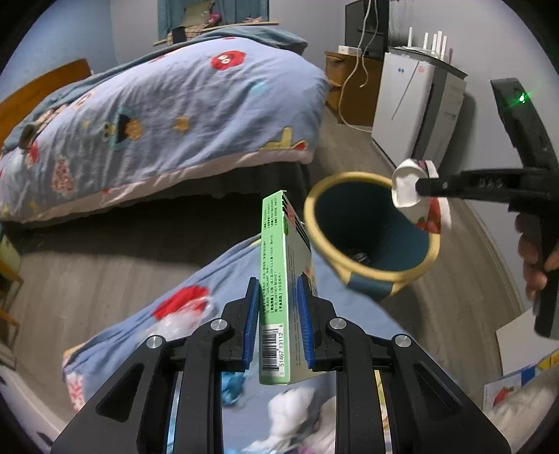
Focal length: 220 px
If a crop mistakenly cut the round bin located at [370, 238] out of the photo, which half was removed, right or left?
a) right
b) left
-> a)
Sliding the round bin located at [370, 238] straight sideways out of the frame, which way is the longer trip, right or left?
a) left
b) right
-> a)
